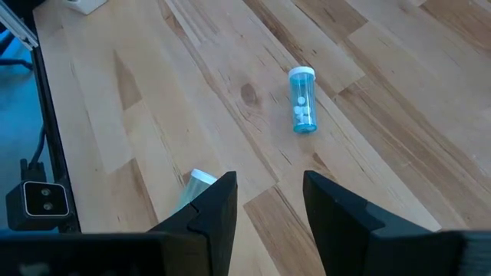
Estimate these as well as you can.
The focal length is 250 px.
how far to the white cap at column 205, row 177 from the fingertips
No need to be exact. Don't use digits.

One hundred forty-two millimetres

